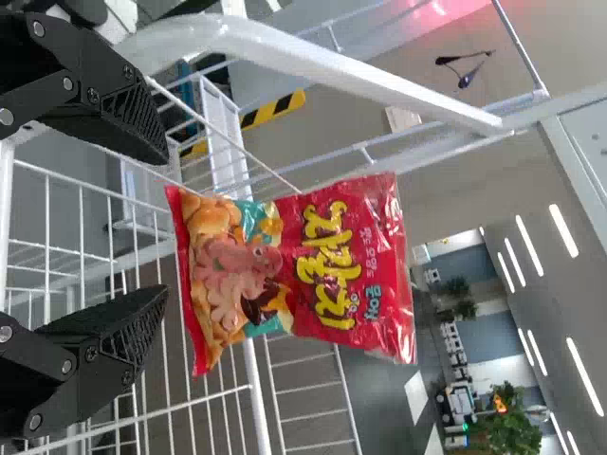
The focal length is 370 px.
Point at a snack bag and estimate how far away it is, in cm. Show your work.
Position in the image: (310, 264)
Edge pixels: (181, 281), (406, 267)
Size in the image = √((406 − 181)² + (281 − 267)²) = 225 px
Actual size ≈ 20.0 cm
Distance = focal length × actual size / size in the image = 370 × 20.0 / 225 = 32.9 cm
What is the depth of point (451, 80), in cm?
145.3
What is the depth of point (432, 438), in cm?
636.3
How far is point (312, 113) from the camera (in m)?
1.69
